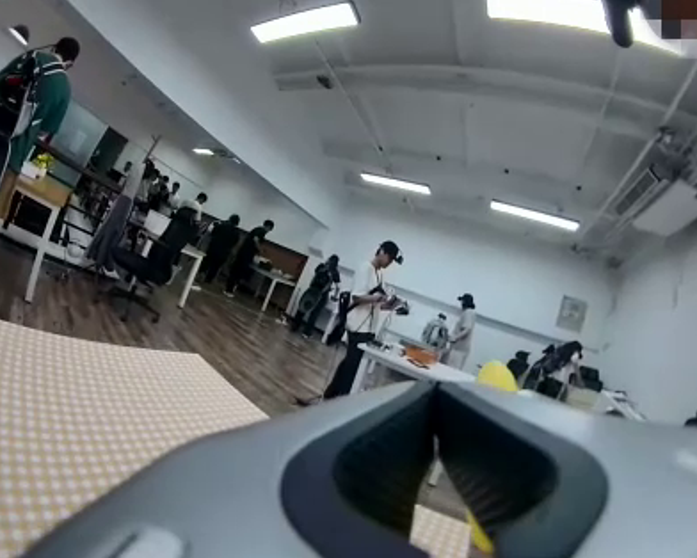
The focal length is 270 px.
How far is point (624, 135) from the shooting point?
150.9cm

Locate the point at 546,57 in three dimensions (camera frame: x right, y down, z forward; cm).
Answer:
(161.9, -196.8, 143.3)

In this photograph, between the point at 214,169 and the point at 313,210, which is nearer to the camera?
the point at 313,210

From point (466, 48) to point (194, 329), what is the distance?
3.96 metres

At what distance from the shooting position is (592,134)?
5.501 feet

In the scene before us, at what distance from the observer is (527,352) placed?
11.606 ft

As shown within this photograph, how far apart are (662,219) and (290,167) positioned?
205.05 inches

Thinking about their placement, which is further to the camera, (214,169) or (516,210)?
(214,169)

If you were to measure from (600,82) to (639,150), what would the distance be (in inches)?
37.35

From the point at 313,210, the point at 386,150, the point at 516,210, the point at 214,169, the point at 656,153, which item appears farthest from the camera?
the point at 214,169

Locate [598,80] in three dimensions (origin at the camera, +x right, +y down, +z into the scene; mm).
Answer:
(2103, -1774, 1289)

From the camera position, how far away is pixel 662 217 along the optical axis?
4.723 ft

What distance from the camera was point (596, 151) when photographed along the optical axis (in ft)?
6.24

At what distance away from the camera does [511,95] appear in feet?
6.19

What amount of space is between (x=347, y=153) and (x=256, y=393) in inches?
153.55

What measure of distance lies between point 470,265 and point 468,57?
3.12 meters

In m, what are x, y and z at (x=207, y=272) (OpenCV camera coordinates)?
(-2.738, -0.078, 5.212)

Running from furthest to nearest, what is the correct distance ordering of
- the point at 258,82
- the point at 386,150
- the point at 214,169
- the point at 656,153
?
the point at 214,169, the point at 386,150, the point at 258,82, the point at 656,153

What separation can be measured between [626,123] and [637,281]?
2.44 meters

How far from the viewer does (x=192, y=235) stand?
103.28 inches

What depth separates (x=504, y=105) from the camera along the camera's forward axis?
2.07 m

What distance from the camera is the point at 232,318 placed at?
12.562ft

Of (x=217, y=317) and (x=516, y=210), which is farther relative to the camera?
(x=217, y=317)
